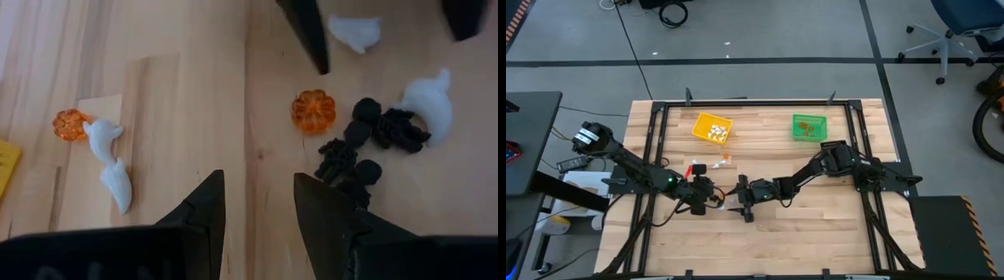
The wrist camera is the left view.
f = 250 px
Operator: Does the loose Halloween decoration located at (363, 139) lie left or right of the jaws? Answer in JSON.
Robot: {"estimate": "right"}
